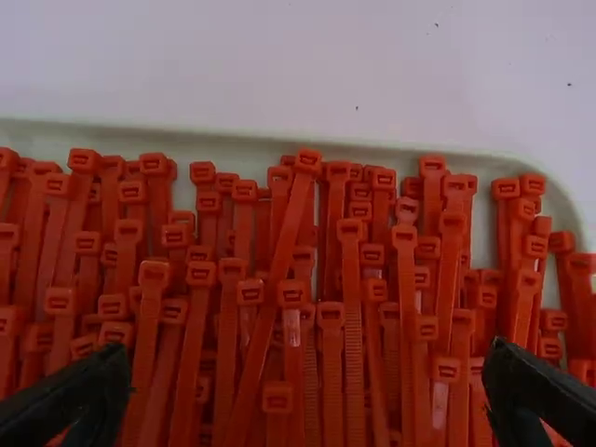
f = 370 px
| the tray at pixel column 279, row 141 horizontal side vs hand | left |
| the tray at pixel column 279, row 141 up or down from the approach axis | up |
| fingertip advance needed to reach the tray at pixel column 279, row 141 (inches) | 3.0 |
